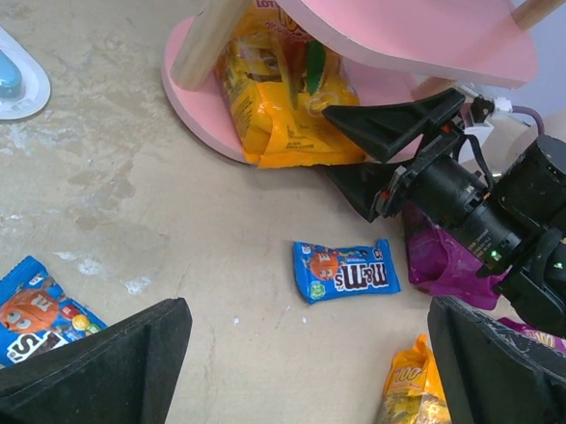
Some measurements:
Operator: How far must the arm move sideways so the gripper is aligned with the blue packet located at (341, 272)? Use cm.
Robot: right by 1.8
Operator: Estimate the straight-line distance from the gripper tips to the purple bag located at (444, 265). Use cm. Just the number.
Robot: 35.8
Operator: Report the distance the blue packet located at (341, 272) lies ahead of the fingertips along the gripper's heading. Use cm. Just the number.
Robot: 18.1
